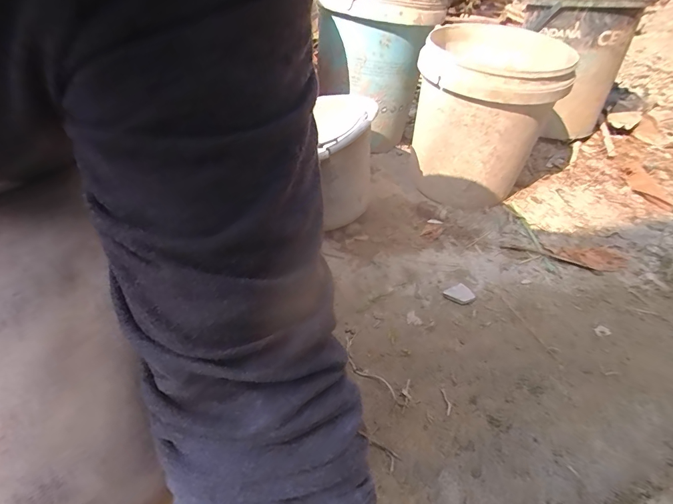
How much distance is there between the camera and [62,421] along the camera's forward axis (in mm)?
178

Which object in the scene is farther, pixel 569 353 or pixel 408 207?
pixel 408 207

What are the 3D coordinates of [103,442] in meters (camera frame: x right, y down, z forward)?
(-0.114, 0.093, 0.184)

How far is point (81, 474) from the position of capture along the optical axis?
17.9 cm

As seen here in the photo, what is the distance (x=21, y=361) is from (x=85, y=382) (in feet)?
0.109

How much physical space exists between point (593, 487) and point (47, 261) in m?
0.589

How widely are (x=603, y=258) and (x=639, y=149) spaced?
722mm

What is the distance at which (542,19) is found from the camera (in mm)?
990

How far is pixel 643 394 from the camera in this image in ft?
1.802

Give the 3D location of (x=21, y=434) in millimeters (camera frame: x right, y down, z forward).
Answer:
(-145, 84, 172)

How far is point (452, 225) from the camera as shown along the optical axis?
2.819 ft

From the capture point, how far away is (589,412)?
522 millimetres

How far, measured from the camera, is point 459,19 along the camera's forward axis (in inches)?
61.84

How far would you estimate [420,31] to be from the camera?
0.824 m

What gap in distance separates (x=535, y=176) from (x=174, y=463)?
43.03 inches

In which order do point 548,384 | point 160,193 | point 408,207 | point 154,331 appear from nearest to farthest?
1. point 160,193
2. point 154,331
3. point 548,384
4. point 408,207

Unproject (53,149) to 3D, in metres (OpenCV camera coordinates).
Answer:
(-0.160, -0.058, 0.213)

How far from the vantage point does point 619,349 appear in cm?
61.0

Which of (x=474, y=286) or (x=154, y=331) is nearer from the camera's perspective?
(x=154, y=331)

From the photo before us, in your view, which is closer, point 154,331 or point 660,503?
point 154,331

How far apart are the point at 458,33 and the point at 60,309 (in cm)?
96.9

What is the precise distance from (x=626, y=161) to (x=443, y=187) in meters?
0.690

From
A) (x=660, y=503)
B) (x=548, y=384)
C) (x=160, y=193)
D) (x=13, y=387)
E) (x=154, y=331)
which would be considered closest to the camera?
(x=160, y=193)
